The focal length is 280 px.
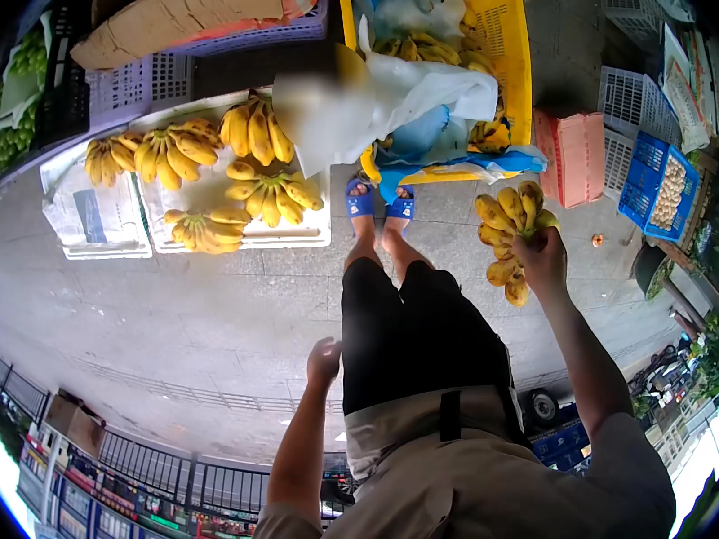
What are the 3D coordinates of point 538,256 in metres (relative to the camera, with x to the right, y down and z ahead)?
(0.278, -0.020, 0.367)

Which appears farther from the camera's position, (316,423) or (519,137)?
(519,137)

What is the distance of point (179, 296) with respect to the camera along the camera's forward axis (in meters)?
1.252

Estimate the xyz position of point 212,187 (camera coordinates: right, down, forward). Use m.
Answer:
(-0.408, -0.227, 0.670)

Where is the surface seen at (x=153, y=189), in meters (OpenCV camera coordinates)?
(-0.606, -0.236, 0.627)

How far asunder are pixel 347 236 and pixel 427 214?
33.9cm

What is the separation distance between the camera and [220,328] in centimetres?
137.5

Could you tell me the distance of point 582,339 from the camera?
319 mm

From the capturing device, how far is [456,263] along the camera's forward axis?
1.235 meters

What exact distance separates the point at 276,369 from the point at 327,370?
1.170 meters

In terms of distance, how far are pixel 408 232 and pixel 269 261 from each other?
2.006ft

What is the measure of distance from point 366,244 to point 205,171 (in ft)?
1.830

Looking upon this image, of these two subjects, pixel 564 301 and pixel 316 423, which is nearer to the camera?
pixel 564 301

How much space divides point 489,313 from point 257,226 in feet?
4.293

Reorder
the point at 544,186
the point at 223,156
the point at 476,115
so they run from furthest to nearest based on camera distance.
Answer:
the point at 544,186, the point at 223,156, the point at 476,115

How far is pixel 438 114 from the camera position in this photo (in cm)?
60.3

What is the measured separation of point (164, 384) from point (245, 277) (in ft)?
4.754

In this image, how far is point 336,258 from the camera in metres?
1.186

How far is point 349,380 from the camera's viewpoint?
0.515 meters

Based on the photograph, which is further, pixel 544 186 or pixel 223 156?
pixel 544 186

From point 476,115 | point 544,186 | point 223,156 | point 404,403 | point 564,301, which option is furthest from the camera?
point 544,186

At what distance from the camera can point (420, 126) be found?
637 millimetres

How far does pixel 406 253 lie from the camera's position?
2.925 ft
